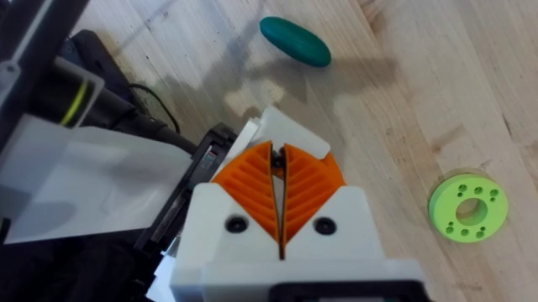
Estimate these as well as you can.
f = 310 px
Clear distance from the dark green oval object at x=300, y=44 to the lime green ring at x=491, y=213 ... 8.1in
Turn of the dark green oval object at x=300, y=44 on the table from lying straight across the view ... 25 degrees
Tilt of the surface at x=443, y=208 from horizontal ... 3 degrees
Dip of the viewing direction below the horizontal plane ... 75 degrees
